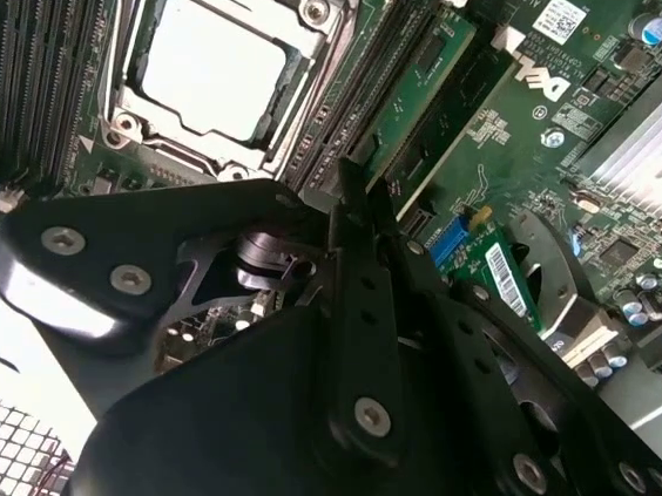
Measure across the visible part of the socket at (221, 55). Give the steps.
Actual size ~ 7.5 cm
Edge pixels: (120, 29), (328, 83)
Apparent size = sqrt((328 - 120)**2 + (83 - 29)**2) = 215 px
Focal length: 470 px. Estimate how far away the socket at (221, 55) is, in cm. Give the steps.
Depth = focal length * actual size / apparent size = 470 * 7.5 / 215 = 16.4 cm
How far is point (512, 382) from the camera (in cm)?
10.5
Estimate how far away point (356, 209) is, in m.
0.13
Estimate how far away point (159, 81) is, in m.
0.17
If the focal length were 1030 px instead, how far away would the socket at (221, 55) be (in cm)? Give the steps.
Depth = focal length * actual size / apparent size = 1030 * 7.5 / 215 = 35.9 cm
